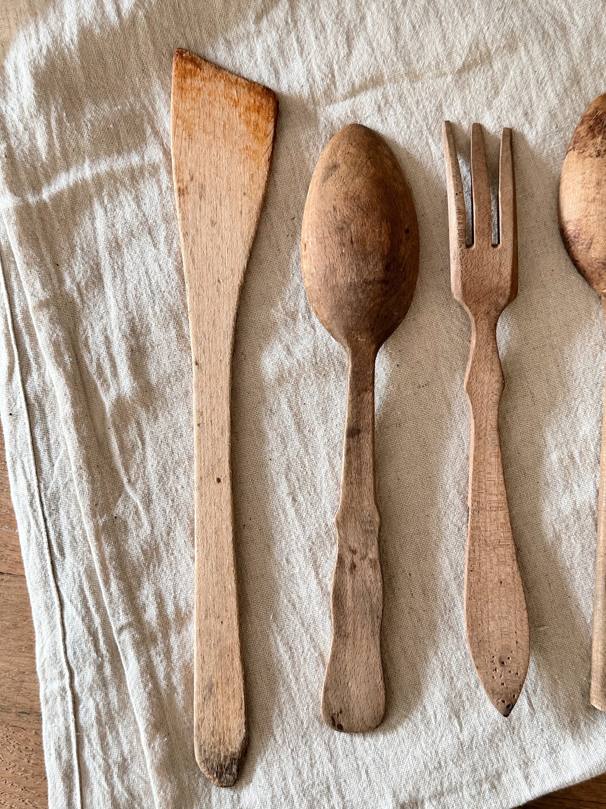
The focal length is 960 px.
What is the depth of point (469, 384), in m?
0.401
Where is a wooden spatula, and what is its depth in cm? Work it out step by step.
Pixel: (216, 282)
Endpoints: (216, 67), (216, 781)
Size in pixels = 781 − 67 = 714 px
True size ≈ 30.6 cm
Distance = focal length × true size ÷ size in pixels = 960 × 30.6 ÷ 714 = 41.1 cm
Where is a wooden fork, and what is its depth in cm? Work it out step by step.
Pixel: (482, 392)
Endpoints: (478, 125), (503, 712)
Size in pixels = √((503 − 478)² + (712 − 125)²) = 588 px
True size ≈ 24.2 cm
Distance = focal length × true size ÷ size in pixels = 960 × 24.2 ÷ 588 = 39.5 cm
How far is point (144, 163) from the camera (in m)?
0.424
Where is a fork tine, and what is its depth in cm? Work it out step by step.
Pixel: (453, 190)
Endpoints: (447, 121), (460, 248)
Size in pixels = √((460 − 447)² + (248 − 121)²) = 128 px
True size ≈ 5.4 cm
Distance = focal length × true size ÷ size in pixels = 960 × 5.4 ÷ 128 = 40.5 cm
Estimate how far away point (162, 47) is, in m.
0.424
